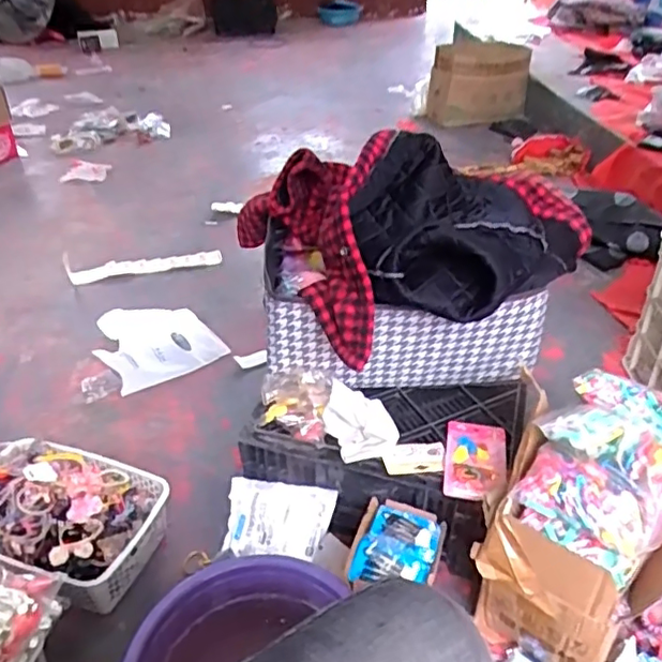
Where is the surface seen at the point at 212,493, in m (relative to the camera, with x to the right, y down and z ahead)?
(-0.210, 0.288, 1.099)

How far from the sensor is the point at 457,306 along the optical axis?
772 millimetres

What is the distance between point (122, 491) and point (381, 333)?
458 millimetres

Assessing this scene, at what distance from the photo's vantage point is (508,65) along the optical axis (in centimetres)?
242.7

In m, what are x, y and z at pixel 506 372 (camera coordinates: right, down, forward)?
(0.270, 0.063, 0.954)

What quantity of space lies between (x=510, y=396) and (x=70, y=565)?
67.9 centimetres

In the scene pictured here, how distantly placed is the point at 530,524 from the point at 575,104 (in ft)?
6.508

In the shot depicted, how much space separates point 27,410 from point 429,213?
3.027 feet

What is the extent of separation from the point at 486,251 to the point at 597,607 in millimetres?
403

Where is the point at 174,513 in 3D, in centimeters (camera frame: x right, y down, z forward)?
(-27.3, 31.8, 108.0)

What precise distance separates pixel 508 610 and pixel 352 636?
1.499 ft

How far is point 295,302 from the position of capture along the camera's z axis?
0.844 metres

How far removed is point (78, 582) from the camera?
81.8 centimetres

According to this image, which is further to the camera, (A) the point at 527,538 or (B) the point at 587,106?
(B) the point at 587,106

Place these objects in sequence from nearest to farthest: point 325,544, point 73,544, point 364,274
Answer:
point 364,274 → point 73,544 → point 325,544

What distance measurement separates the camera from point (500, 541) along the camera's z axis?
2.297ft

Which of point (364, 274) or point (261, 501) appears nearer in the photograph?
point (364, 274)

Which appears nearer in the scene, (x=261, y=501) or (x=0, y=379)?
(x=261, y=501)

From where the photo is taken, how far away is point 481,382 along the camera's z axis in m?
0.965

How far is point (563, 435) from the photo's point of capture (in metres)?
0.707

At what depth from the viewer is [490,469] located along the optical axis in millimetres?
832

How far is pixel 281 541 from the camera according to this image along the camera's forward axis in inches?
34.83

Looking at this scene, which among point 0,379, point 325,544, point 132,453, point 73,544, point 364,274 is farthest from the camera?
point 0,379
